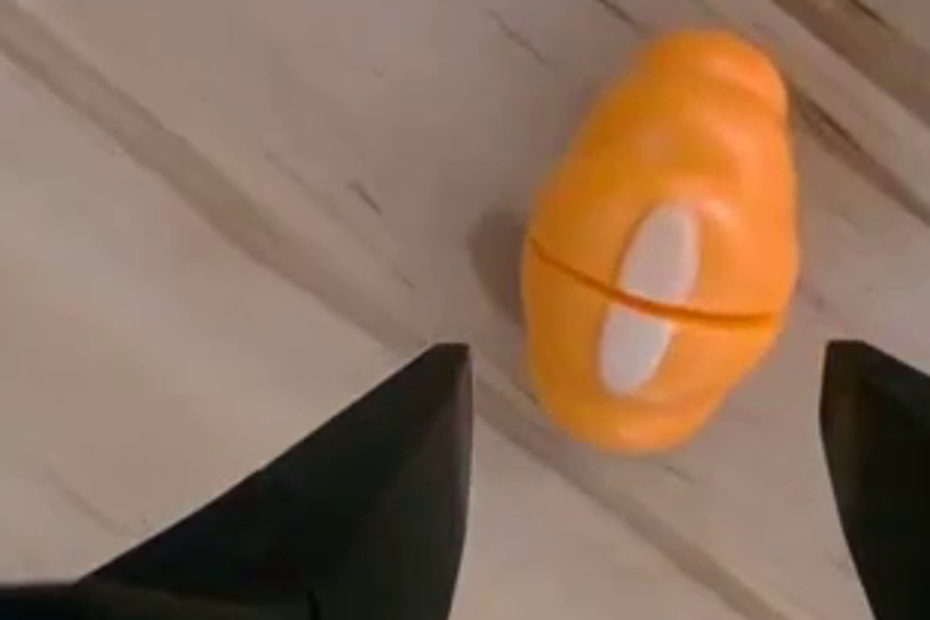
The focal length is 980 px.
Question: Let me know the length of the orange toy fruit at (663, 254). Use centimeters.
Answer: 6.5 centimeters

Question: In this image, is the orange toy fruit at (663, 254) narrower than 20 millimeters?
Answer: No

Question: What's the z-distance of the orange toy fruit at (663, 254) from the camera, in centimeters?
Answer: 14.1 centimeters

